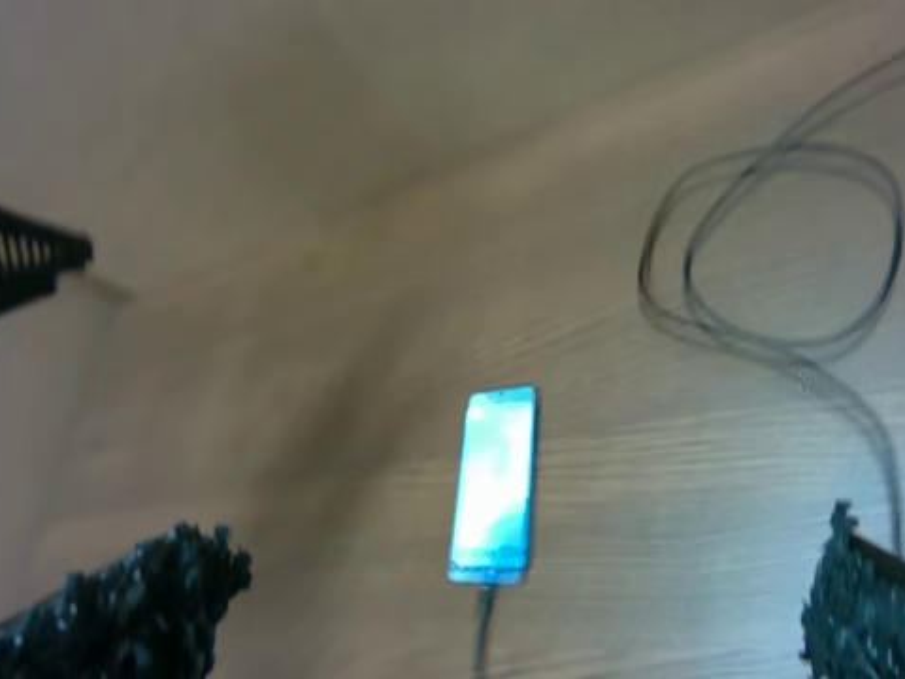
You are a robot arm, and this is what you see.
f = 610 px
Q: How far must the jaws travel forward to reach the level of the phone? (Unit: millimeters)
A: 346 millimetres
Q: How far across, left or right, is the phone from the jaws? (Unit: millimeters)
A: 28 millimetres to the left
